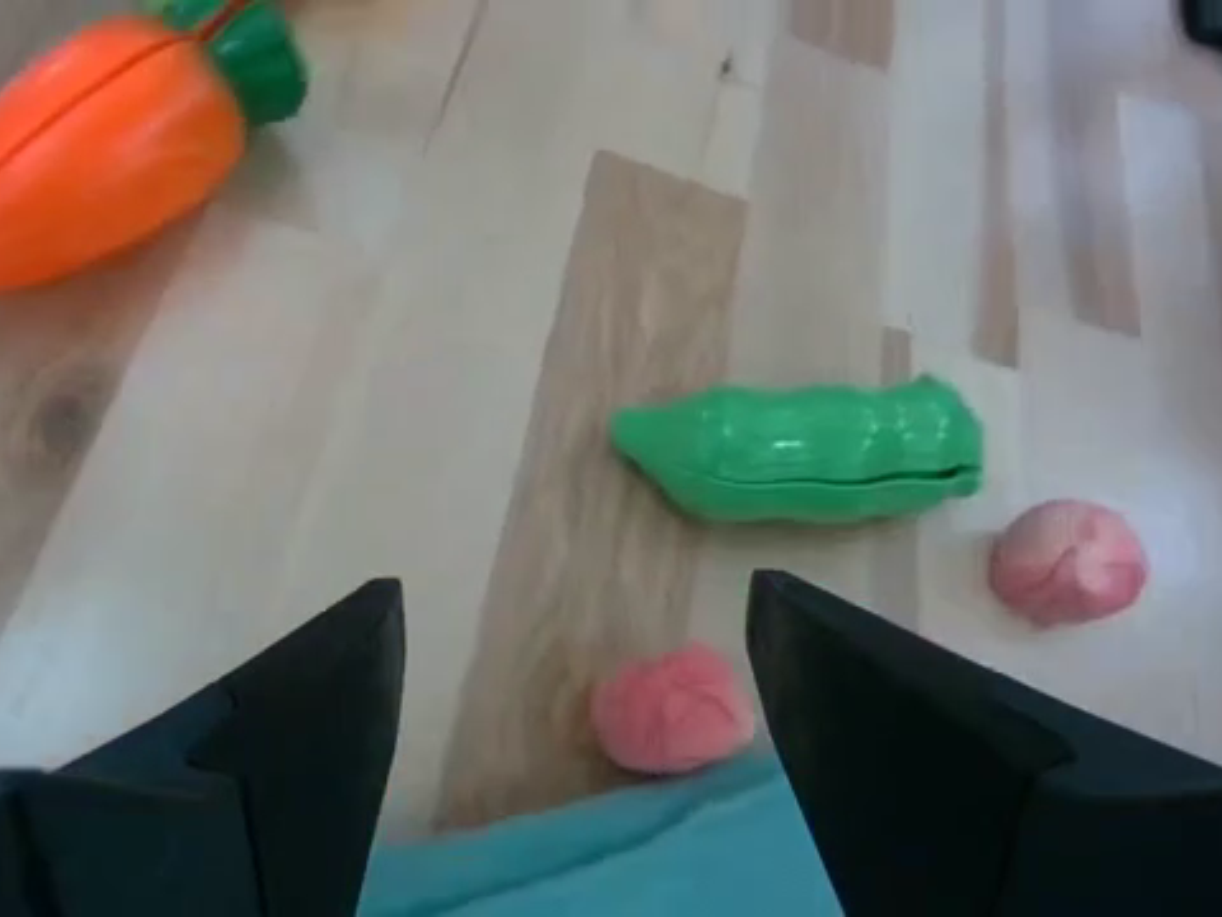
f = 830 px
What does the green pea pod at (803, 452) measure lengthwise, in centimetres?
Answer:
Roughly 8.4 cm.
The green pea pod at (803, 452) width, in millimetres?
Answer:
About 29 mm across.
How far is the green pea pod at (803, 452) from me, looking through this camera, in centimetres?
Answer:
I'd estimate 17.7 cm.
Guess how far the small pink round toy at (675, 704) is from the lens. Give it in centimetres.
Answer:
15.4 cm, roughly.
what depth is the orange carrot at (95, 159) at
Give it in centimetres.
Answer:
It's roughly 15.8 cm from the lens.
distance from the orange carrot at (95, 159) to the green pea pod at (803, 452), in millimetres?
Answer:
Around 155 mm.
